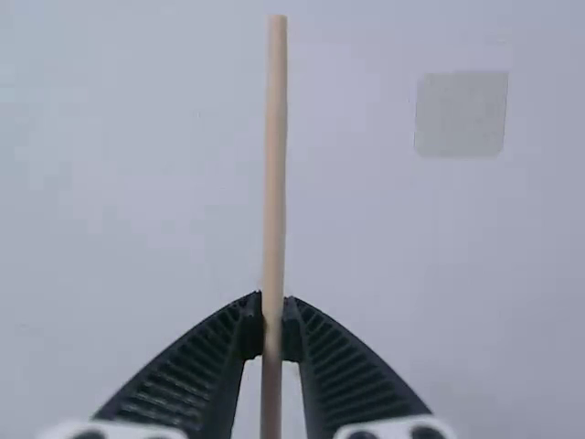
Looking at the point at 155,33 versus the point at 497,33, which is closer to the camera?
the point at 497,33

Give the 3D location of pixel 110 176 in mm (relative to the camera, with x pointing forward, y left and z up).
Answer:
(339, 156, 35)

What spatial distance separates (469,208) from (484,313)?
76 millimetres

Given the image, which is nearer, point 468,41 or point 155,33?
point 468,41

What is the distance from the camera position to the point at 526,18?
264 millimetres

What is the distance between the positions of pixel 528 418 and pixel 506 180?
0.172 m

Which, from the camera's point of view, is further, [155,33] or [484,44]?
[155,33]

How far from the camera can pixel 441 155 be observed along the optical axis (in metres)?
0.289

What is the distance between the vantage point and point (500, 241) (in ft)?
0.938

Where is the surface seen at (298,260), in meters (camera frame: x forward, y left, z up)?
(0.322, 0.002, -0.032)

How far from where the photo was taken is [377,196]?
304 mm

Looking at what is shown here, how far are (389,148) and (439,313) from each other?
0.413 ft

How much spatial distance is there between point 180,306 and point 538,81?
309mm

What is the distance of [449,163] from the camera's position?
0.288 meters

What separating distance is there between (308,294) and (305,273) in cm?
1.7

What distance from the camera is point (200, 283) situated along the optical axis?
0.335 meters

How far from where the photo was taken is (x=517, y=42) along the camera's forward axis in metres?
0.267

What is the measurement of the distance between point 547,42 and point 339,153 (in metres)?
0.149

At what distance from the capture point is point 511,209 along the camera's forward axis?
0.281 meters

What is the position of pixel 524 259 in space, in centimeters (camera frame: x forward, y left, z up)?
(28.3, -15.3, -2.7)

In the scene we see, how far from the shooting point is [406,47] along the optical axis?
0.935 feet
